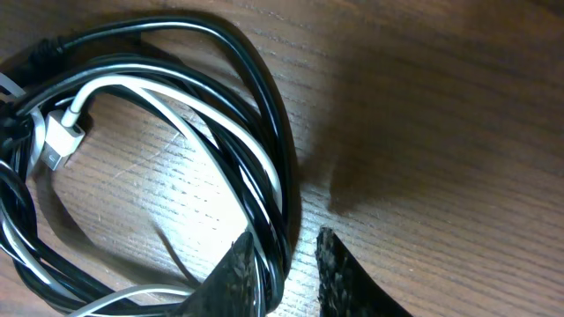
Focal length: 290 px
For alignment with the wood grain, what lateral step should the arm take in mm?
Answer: Right by 44 mm
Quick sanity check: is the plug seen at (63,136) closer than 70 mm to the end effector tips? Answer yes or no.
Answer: No
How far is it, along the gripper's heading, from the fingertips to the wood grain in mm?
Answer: About 20 mm
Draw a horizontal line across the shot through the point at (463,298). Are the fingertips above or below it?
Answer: Above
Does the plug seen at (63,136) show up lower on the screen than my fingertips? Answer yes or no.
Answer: No
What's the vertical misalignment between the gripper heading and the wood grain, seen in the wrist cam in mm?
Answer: Up by 56 mm
